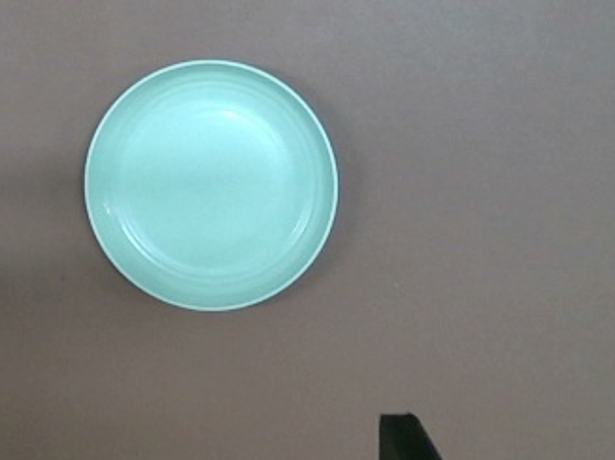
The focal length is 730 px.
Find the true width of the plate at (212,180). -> That'd be about 19.8 centimetres.
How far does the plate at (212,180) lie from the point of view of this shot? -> 58.7 centimetres.
